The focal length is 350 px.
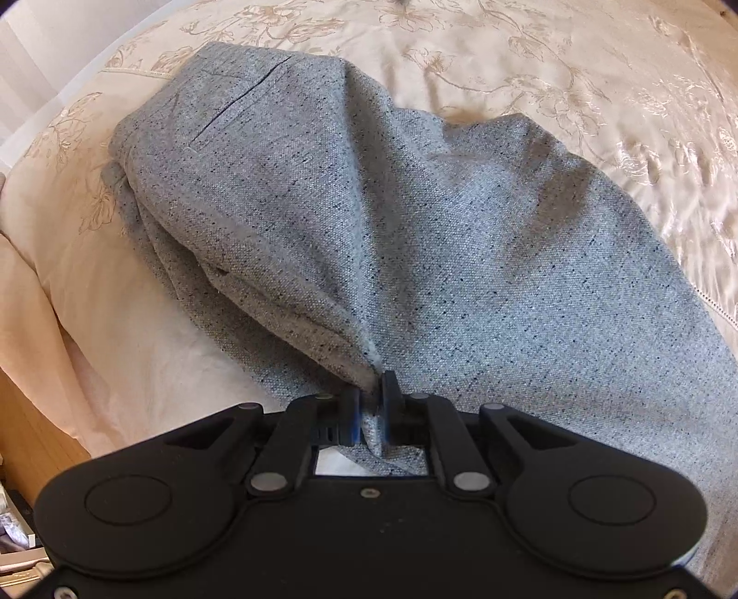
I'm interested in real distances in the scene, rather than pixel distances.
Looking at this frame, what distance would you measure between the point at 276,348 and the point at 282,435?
0.10 metres

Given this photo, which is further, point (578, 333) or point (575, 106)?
point (575, 106)

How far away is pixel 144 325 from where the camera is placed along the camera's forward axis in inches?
7.97

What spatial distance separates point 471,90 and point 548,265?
169mm

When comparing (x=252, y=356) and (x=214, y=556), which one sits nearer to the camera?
(x=214, y=556)

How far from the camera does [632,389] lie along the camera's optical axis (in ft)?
0.55

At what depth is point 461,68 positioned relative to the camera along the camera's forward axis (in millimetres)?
247

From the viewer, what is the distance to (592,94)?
0.24m

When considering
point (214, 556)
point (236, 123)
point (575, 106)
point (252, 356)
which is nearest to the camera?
point (214, 556)

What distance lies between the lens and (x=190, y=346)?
0.664 ft

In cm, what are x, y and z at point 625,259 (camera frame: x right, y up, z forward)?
(15.7, 2.8, 17.4)

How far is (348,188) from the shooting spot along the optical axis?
7.32 inches

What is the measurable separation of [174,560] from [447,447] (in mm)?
61

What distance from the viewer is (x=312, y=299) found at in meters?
0.15

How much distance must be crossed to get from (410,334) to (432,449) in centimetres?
10.0

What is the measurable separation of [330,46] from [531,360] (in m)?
0.31

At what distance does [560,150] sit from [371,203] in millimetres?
137

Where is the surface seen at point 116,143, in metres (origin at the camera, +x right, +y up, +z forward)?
(-0.205, 0.127, 0.193)

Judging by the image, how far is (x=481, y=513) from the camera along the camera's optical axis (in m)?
0.05

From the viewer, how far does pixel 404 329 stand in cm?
17.3

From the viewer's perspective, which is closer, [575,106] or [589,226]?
[589,226]

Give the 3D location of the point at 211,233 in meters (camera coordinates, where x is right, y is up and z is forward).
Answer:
(-0.085, 0.036, 0.162)

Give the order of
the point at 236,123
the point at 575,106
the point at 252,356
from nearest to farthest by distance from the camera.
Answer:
the point at 252,356
the point at 236,123
the point at 575,106
